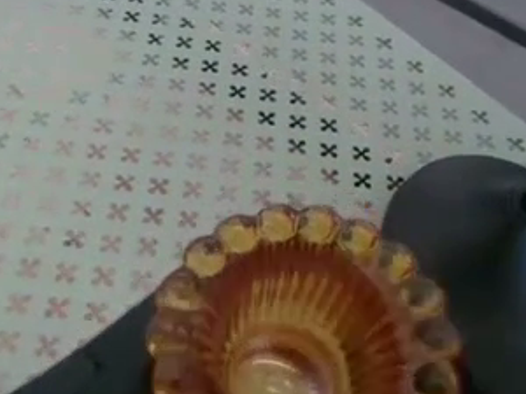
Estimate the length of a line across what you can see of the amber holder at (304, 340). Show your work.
Actual size ≈ 3.8 cm
Edges: (155, 361), (451, 361)
Size in pixels = 451 - 155 = 296 px
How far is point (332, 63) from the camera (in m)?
0.221
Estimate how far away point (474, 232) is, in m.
0.162
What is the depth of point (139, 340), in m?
0.077
